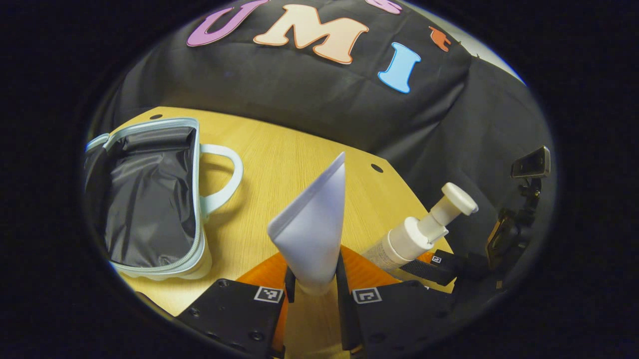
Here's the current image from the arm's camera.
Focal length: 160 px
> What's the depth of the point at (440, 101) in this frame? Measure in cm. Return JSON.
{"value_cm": 50.4}
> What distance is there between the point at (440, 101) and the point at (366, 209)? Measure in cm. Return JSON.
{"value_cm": 71.4}
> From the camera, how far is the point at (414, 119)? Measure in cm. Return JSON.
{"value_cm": 56.2}
